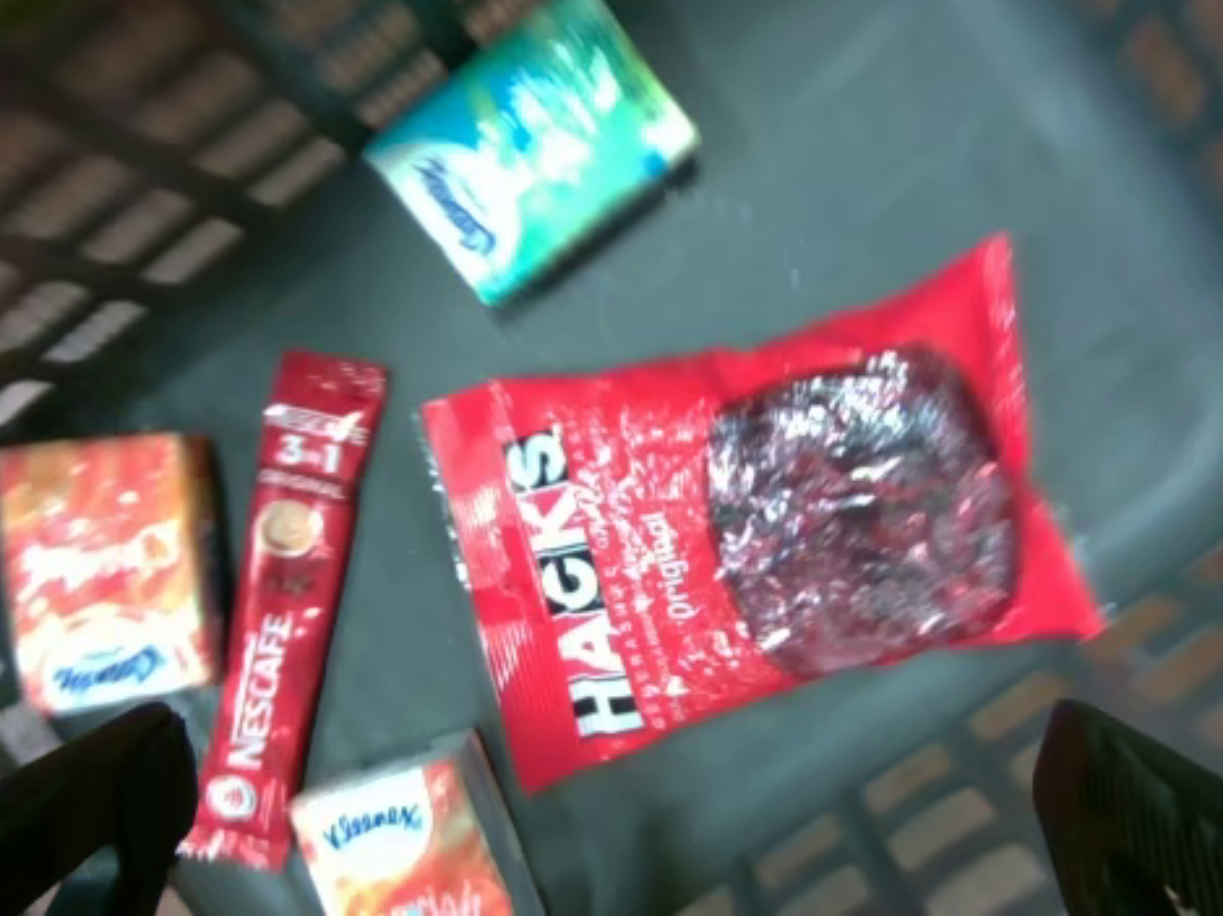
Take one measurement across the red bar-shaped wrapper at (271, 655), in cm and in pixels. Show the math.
Actual span: about 15.6 cm
Opposite edges: (230, 858), (333, 358)
Apparent span = sqrt((333 - 230)^2 + (858 - 358)^2) = 510 px
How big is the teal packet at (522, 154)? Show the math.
Actual span: about 7.1 cm
Opposite edges: (427, 232), (641, 60)
Apparent span = sqrt((641 - 427)^2 + (232 - 60)^2) = 275 px
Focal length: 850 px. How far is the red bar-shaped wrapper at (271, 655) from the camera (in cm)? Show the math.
Depth = focal length * actual span / apparent span = 850 * 15.6 / 510 = 26.0 cm
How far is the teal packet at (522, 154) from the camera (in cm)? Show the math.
Depth = focal length * actual span / apparent span = 850 * 7.1 / 275 = 21.9 cm
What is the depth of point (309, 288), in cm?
25.3
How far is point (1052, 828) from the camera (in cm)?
9.3
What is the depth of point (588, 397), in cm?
23.4
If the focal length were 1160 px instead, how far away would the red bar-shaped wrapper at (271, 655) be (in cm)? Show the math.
Depth = focal length * actual span / apparent span = 1160 * 15.6 / 510 = 35.5 cm
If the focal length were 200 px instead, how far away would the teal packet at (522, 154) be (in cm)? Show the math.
Depth = focal length * actual span / apparent span = 200 * 7.1 / 275 = 5.2 cm
